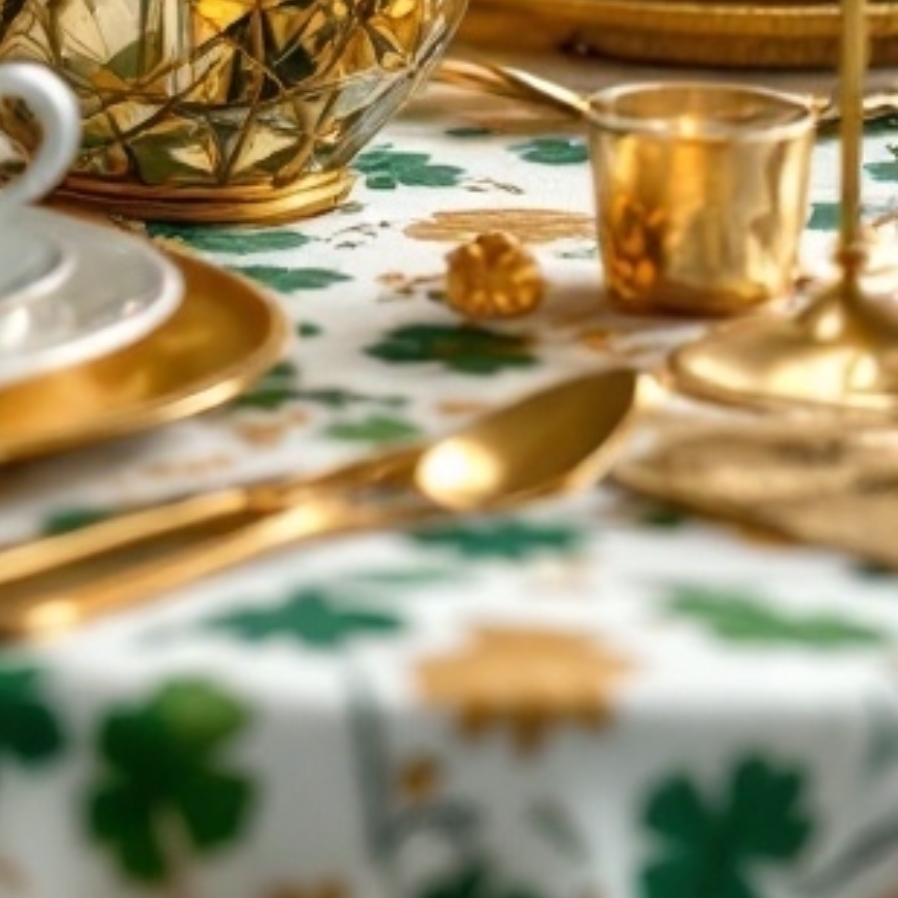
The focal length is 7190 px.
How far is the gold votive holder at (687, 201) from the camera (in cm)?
183.6
